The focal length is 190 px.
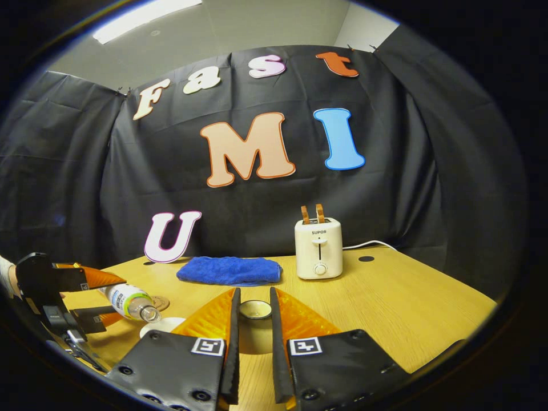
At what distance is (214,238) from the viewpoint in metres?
0.81

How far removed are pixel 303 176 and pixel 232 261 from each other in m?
0.46

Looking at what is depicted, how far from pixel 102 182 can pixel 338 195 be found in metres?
1.41

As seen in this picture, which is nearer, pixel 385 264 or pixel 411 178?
pixel 385 264

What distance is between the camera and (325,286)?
16.48 inches

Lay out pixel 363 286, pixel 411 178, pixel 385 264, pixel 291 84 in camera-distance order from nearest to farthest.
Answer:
pixel 363 286
pixel 385 264
pixel 411 178
pixel 291 84

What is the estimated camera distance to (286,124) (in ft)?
2.39

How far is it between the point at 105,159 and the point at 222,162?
0.95m

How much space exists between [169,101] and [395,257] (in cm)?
144.9

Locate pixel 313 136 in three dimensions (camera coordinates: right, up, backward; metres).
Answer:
(0.170, 0.328, -0.713)

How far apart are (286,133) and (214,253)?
2.329ft

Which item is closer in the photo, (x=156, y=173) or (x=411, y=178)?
(x=411, y=178)

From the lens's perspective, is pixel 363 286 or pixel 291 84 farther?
pixel 291 84

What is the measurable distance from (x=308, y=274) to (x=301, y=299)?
0.10 meters

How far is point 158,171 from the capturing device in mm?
809

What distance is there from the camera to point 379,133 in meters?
0.65

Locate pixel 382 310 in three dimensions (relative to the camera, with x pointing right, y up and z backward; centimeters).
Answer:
(21.7, -22.3, -25.2)

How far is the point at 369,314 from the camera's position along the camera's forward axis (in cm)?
25.0

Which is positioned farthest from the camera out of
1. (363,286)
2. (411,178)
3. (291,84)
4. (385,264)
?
(291,84)

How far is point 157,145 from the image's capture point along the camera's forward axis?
0.81 m

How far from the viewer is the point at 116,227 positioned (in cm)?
81.1

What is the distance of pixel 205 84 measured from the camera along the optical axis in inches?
32.11

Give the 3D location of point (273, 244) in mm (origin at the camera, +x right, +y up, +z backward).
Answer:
(-2, -188, -770)
